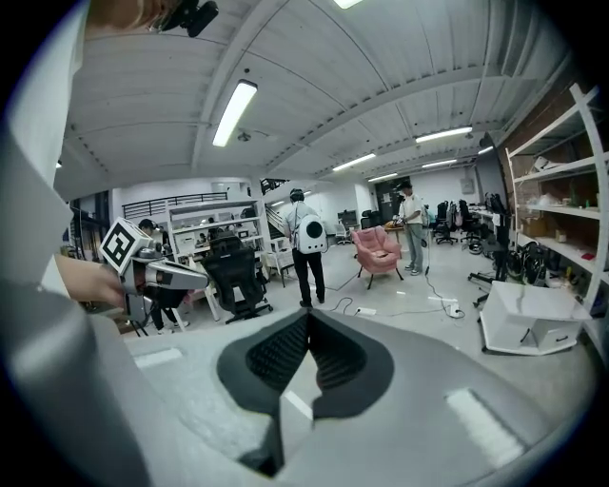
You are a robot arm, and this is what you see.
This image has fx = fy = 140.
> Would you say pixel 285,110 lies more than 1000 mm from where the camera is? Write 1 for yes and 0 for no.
1
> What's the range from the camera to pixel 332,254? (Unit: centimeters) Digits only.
452.4
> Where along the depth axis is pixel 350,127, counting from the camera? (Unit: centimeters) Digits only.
243.0
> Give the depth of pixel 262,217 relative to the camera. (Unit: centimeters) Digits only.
346.5
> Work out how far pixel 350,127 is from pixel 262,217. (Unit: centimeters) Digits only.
283.1
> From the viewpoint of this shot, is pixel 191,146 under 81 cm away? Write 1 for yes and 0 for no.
0
